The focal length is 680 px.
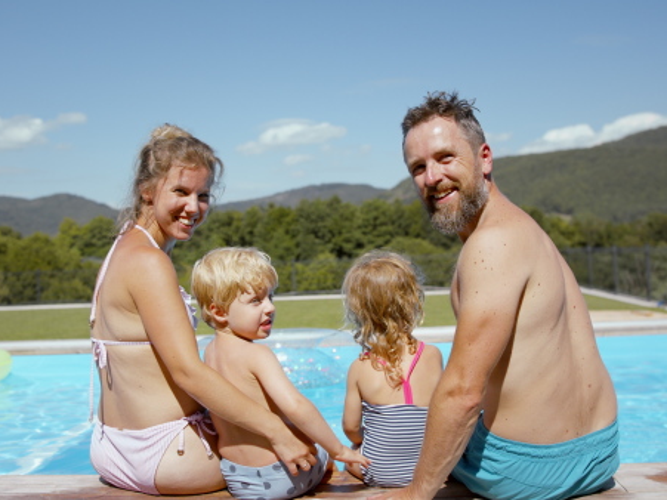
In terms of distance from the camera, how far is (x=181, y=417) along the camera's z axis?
2.55 metres

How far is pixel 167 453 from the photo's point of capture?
2.49 meters

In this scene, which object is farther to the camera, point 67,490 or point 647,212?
point 647,212

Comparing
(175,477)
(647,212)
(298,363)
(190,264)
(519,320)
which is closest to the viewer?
(519,320)

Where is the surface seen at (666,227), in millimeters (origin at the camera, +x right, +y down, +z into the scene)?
(24293, -1675, 50599)

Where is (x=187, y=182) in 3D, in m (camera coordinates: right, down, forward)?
(-0.55, -0.25, 2.56)

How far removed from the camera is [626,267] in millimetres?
17723

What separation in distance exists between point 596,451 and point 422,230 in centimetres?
4587

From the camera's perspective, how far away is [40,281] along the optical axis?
2309 cm

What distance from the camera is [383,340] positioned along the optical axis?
8.53 ft

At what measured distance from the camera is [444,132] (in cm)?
218

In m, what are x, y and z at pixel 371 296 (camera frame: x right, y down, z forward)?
(0.15, 0.18, 2.60)

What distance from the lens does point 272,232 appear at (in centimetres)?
4567

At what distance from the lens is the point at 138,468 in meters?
2.50

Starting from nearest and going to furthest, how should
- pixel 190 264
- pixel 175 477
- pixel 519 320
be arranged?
pixel 519 320 → pixel 175 477 → pixel 190 264

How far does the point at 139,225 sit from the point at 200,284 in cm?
34

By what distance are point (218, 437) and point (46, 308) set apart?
57.4ft

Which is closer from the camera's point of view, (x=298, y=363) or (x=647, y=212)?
(x=298, y=363)

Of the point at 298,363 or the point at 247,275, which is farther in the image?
the point at 298,363

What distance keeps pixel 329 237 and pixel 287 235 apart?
291cm

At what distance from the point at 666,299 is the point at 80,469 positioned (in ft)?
45.1

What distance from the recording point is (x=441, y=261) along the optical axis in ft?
77.2

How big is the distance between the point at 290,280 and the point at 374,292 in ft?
63.4
